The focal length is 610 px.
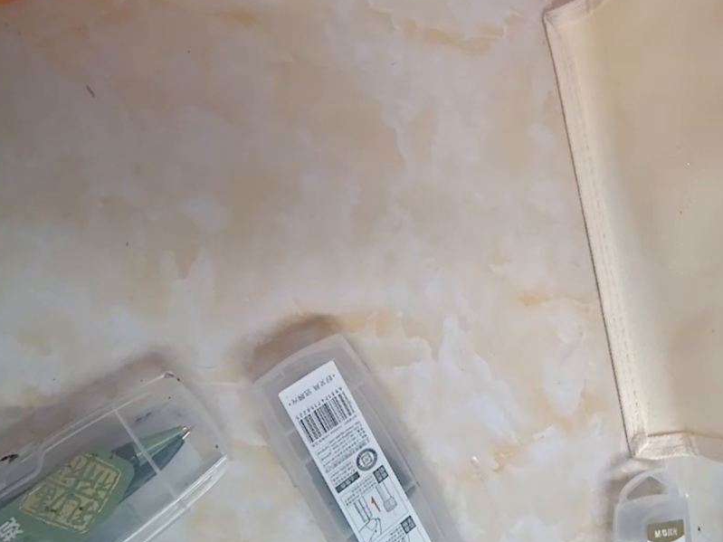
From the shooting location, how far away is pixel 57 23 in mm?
264

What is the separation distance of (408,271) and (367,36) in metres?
0.11

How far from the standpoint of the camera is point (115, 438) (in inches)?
8.87

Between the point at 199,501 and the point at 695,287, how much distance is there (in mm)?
225

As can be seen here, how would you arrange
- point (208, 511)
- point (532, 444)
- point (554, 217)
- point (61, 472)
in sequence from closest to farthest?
point (61, 472) → point (208, 511) → point (532, 444) → point (554, 217)

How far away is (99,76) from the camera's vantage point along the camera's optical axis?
26.4 centimetres

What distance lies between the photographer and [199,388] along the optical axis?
25.1 cm

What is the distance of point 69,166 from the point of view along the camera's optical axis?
255 mm

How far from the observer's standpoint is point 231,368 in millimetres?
255

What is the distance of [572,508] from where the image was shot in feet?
0.92

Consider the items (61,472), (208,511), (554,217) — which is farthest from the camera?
(554,217)

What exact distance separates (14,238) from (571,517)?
258 mm

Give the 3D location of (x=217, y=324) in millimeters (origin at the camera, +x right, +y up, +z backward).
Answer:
(-54, -20, -257)

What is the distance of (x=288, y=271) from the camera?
268mm

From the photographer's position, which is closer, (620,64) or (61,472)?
(61,472)

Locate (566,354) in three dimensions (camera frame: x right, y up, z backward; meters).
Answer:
(0.105, -0.039, -0.295)

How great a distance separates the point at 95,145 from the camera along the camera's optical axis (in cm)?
25.9

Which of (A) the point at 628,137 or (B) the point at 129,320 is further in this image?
(A) the point at 628,137

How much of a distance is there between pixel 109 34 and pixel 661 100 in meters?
0.24

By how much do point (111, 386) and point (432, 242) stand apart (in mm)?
142

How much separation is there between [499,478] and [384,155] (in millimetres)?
152

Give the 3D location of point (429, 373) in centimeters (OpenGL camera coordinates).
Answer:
(3.3, -4.3, -27.5)

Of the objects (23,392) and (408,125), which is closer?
(23,392)
